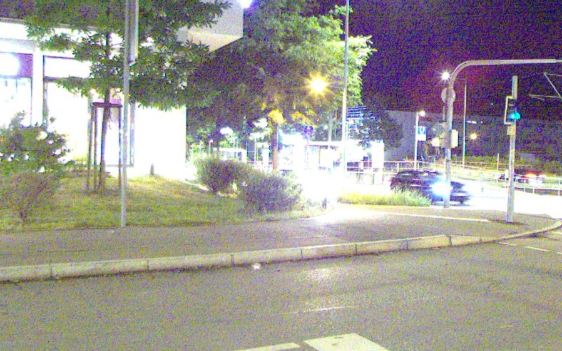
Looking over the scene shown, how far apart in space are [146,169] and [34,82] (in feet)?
17.3

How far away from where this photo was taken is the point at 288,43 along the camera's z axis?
99.4 feet

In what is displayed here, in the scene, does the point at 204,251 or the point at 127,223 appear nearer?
the point at 204,251

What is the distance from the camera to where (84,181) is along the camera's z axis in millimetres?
15088

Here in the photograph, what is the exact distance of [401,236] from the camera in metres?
9.91

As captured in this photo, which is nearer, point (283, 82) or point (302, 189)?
point (302, 189)

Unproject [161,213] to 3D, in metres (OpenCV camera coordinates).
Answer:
(-2.05, 0.62, 10.79)

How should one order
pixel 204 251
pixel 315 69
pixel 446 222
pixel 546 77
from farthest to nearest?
pixel 546 77 > pixel 315 69 > pixel 446 222 > pixel 204 251

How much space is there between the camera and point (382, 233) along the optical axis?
10014 mm

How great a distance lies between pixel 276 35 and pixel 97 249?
2571cm

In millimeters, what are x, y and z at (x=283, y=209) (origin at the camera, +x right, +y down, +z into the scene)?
(73, 635, 12196)

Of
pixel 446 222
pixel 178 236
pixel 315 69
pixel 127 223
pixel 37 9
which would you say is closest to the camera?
pixel 178 236

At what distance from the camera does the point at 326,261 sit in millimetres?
8167

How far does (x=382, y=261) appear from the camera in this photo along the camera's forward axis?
27.2ft

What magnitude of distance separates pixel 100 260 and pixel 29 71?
47.2ft

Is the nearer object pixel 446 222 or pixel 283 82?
pixel 446 222

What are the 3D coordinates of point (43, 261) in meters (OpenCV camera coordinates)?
(-2.61, 0.91, 6.97)

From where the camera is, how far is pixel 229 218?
10.8 m

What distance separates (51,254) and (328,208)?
22.4 feet

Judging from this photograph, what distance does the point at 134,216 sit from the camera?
10281 mm

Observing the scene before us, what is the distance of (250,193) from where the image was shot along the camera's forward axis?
40.8ft

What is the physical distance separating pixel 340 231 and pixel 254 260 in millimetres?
2163

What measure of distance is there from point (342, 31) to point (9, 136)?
1929cm
